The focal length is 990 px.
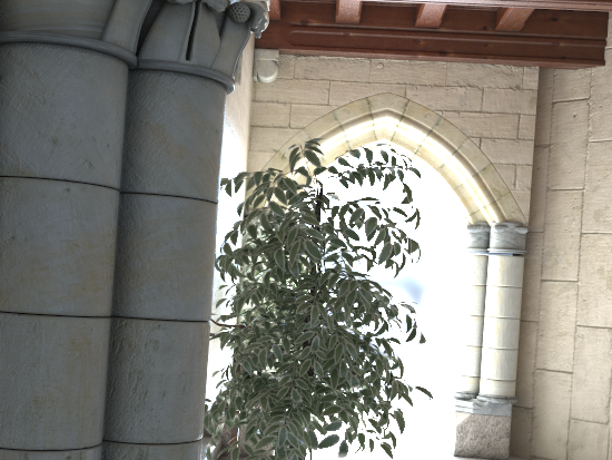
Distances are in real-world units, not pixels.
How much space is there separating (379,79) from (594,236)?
1.96 metres

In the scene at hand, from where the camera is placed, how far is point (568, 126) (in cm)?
758

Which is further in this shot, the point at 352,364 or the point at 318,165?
the point at 352,364

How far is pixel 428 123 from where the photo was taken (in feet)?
24.7

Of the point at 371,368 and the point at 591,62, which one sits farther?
the point at 591,62

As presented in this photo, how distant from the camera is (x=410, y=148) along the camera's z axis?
7.69 meters

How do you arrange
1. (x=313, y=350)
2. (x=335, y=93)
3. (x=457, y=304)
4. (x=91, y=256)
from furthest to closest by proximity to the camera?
1. (x=457, y=304)
2. (x=335, y=93)
3. (x=313, y=350)
4. (x=91, y=256)

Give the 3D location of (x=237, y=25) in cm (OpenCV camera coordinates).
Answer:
(-13, -40, 194)

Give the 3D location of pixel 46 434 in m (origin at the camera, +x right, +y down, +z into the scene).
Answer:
(-0.44, 0.35, 1.64)

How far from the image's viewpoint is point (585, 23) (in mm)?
7437

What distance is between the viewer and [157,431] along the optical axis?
180 centimetres

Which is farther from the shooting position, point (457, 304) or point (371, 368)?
point (457, 304)

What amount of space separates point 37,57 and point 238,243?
551 cm

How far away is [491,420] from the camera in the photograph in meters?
7.36

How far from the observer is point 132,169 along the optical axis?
1.83 m

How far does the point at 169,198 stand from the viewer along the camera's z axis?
1.83 meters

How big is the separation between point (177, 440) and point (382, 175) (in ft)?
4.78

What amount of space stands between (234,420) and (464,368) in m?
4.58

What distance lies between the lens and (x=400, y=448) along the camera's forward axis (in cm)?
754

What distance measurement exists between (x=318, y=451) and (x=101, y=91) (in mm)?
5669

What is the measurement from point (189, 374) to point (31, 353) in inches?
13.0

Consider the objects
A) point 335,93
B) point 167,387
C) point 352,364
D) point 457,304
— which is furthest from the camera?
point 457,304

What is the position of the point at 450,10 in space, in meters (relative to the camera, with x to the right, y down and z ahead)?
(1.05, -1.61, 7.46)
